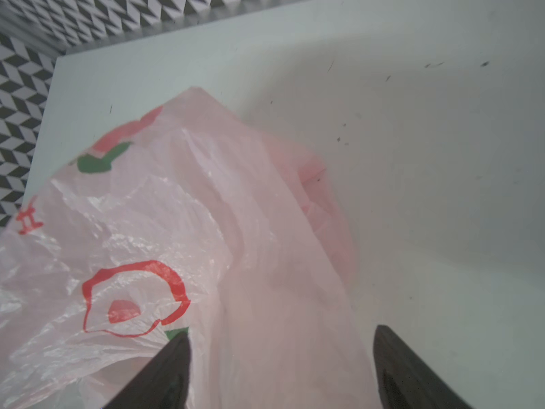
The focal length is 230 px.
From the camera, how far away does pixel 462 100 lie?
0.547ft

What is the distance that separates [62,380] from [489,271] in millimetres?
306

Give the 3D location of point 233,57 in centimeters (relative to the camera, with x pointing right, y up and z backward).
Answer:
(-4.4, 15.2, -25.3)

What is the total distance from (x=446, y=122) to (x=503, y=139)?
0.033 meters

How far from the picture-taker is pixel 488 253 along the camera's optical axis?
14.8 cm

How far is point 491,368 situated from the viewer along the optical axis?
0.140 m

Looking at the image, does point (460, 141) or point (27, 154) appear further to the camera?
point (27, 154)

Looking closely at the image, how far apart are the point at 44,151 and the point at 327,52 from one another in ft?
1.663

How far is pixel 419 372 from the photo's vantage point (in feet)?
0.221

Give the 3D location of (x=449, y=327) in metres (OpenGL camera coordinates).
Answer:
(0.113, -0.074, -0.150)

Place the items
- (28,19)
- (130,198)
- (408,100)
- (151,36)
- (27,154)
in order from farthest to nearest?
(27,154) → (28,19) → (151,36) → (408,100) → (130,198)

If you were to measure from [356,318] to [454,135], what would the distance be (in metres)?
0.140

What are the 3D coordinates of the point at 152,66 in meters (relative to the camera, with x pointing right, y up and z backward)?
(-0.165, 0.176, -0.308)

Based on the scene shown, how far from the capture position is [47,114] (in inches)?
16.34

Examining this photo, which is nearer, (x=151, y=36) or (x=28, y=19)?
(x=151, y=36)

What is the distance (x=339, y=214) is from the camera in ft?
0.611

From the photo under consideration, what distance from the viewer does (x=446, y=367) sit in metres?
0.148

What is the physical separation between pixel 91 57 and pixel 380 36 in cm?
44.9

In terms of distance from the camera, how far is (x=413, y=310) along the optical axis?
158 mm

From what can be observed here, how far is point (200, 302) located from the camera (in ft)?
0.552

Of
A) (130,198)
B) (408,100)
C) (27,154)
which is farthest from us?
(27,154)

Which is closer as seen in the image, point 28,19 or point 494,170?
point 494,170
